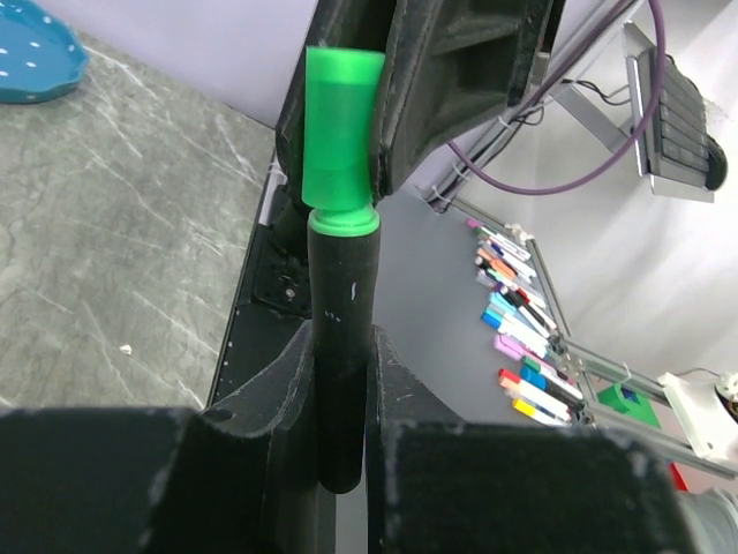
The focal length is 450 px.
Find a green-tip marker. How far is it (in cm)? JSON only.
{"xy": [341, 77], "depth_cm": 8.5}
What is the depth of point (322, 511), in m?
0.36
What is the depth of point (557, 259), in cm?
107.6
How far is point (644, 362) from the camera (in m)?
1.39
